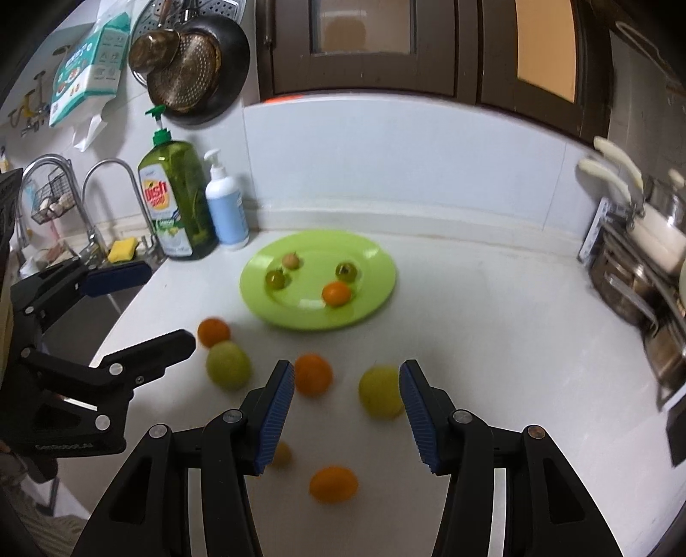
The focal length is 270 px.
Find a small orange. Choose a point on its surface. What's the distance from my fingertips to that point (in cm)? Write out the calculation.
Where the fingertips would meet: pixel (348, 366), depth ≈ 12.9 cm
Small orange: pixel (337, 292), depth ≈ 32.0 cm
Forward = object depth - fingertip depth = 32.0 - 12.9 = 19.1 cm
Right of the fingertips ≈ -1.2 cm
Down from the fingertips ≈ -3.8 cm
Distance = √(forward² + right² + down²) = √(19.1² + (-1.2)² + (-3.8)²) = 19.5 cm
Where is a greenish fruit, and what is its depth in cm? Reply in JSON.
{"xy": [227, 364], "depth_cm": 23.3}
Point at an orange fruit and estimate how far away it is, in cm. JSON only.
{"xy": [313, 370], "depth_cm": 23.4}
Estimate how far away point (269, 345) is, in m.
0.297
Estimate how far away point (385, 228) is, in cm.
47.1
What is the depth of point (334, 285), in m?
0.324
